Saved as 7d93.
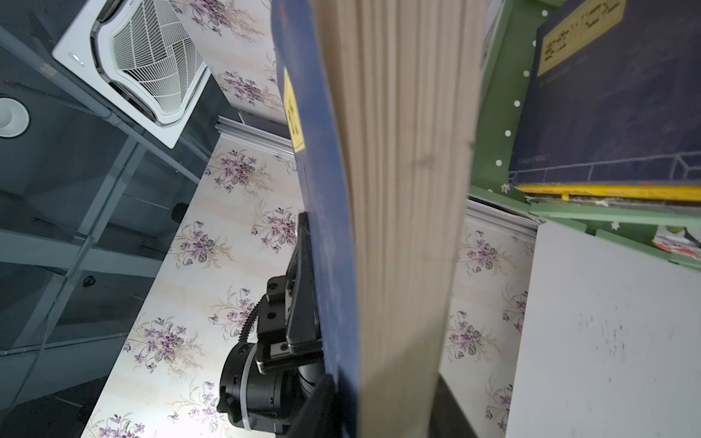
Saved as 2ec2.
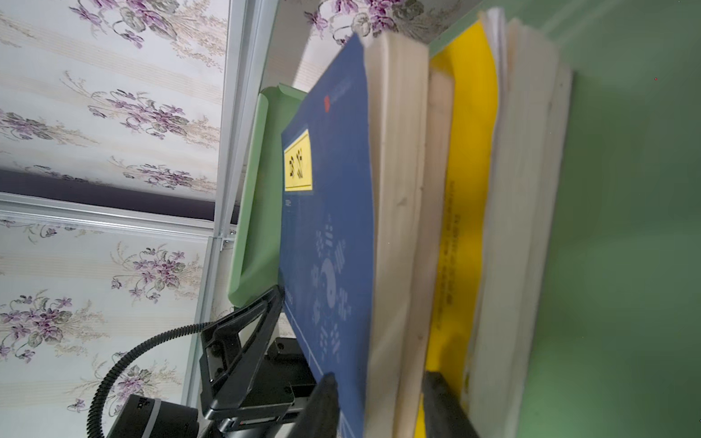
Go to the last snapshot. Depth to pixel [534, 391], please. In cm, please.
Its depth is about 9.3 cm.
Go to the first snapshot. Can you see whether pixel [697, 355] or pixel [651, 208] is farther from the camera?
Pixel [697, 355] is further.
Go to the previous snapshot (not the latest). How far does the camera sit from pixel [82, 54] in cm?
Approximately 166.2 cm.
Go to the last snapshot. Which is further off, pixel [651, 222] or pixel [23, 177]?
Looks like pixel [23, 177].
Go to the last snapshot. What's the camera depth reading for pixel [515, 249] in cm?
8.6 cm from the camera.
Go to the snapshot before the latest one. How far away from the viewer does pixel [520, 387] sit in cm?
Estimated at 66.8 cm.
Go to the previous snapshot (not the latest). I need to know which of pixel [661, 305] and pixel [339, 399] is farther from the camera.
The more distant is pixel [661, 305].
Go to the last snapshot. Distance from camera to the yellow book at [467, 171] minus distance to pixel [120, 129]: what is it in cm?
My estimate is -43.1 cm.
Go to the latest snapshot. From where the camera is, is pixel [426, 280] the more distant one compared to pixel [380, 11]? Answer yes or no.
No
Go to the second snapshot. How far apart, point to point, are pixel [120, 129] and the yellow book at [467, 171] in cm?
About 60.5 cm apart.
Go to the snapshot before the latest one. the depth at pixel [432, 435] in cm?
I'd estimate 7.5 cm.
